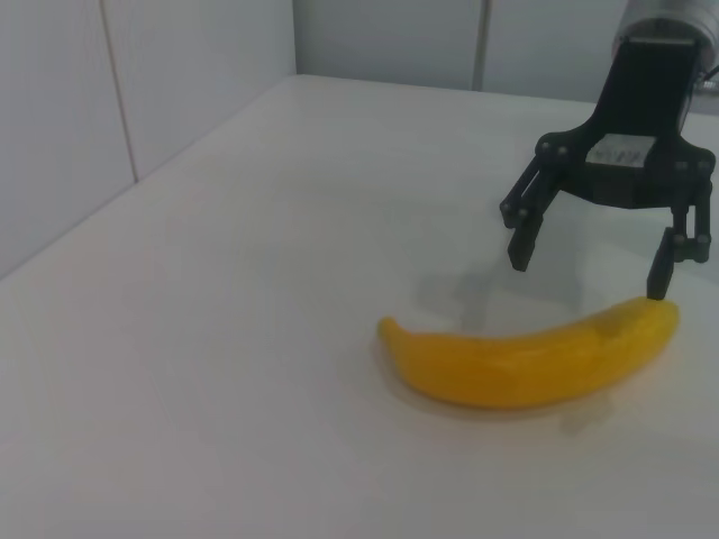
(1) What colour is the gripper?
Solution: Black
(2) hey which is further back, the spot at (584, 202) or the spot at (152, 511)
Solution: The spot at (584, 202).
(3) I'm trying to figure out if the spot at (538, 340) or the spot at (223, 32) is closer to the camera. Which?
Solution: The spot at (538, 340).
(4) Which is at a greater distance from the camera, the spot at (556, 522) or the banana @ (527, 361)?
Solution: The banana @ (527, 361).
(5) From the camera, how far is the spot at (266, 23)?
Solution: Roughly 773 millimetres.
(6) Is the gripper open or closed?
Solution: It is open.
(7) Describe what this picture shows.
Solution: A black two-fingered gripper is above a yellow banana lying on a plain white surface, with pale panels behind.
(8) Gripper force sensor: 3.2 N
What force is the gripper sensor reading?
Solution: 3.2 N
